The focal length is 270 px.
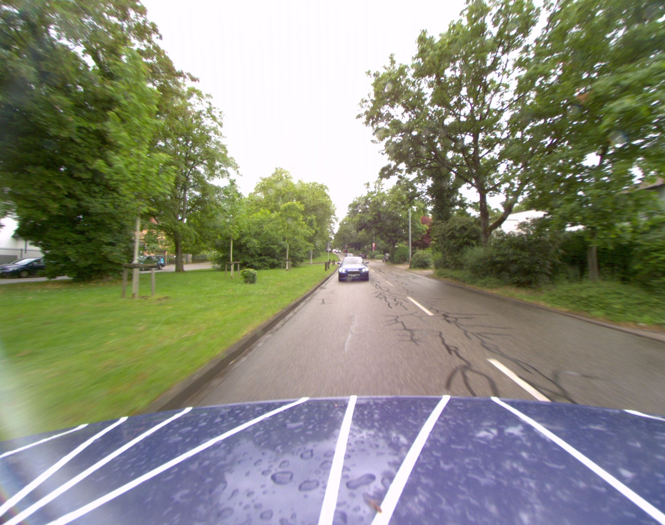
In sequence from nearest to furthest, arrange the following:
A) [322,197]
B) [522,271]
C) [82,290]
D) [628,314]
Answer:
[628,314], [522,271], [82,290], [322,197]

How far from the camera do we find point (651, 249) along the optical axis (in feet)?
19.1

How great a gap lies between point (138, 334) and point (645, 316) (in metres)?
10.8

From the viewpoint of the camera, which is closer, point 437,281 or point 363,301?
point 363,301

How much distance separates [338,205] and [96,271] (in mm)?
41060

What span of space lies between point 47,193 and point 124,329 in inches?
522

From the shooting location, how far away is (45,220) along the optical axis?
11.5 meters

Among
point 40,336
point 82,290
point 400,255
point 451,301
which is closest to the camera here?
point 40,336

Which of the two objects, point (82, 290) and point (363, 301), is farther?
point (82, 290)

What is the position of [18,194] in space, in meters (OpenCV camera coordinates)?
(-13.76, -3.01, 13.38)

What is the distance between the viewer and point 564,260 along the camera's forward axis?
12352mm

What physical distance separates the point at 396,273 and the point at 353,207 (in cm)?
2116

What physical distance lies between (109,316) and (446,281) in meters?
15.4

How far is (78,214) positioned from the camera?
1365cm

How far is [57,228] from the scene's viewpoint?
532 inches

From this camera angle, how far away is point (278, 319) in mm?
7037

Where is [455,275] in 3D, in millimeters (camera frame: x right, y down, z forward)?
(7600, 800, 16193)

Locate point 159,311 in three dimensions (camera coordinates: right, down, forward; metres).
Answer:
(-4.68, 1.33, 8.00)

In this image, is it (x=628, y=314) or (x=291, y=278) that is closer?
(x=628, y=314)

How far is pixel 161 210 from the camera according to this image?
2227 cm

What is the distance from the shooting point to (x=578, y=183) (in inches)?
286

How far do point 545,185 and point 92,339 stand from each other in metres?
12.4

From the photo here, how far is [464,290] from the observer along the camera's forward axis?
13028mm
